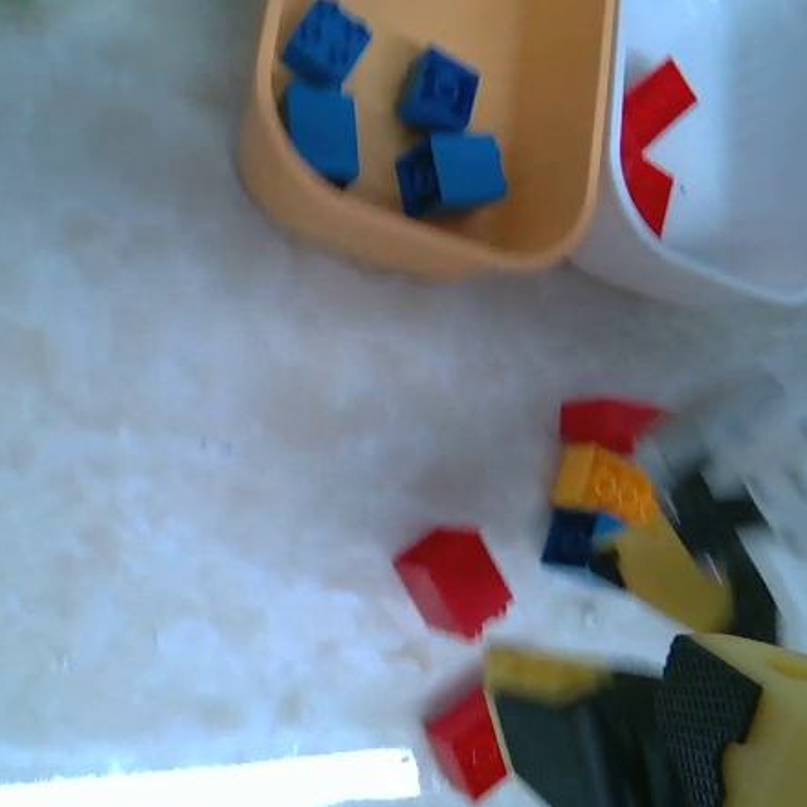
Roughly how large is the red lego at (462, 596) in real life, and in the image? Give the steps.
Actual size ≈ 4.8 cm
Edges: (428, 534), (482, 631)
Size in pixels = sqrt((482 - 428)^2 + (631 - 534)^2) = 111 px
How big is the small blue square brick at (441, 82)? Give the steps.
Actual size ≈ 3.8 cm
Edges: (430, 128), (449, 55)
Size in pixels = sqrt((449 - 430)^2 + (128 - 55)^2) = 75 px
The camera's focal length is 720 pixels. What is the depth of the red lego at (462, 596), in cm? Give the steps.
Distance = focal length * actual size / size in pixels = 720 * 4.8 / 111 = 31.1 cm
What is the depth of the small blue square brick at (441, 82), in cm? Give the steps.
Distance = focal length * actual size / size in pixels = 720 * 3.8 / 75 = 36.5 cm
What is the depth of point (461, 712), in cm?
33.2
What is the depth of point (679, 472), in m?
0.184
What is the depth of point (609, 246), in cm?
35.7
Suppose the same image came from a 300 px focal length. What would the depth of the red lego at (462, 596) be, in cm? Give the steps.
Distance = focal length * actual size / size in pixels = 300 * 4.8 / 111 = 13.0 cm
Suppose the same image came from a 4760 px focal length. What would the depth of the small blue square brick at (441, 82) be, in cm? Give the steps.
Distance = focal length * actual size / size in pixels = 4760 * 3.8 / 75 = 241.2 cm
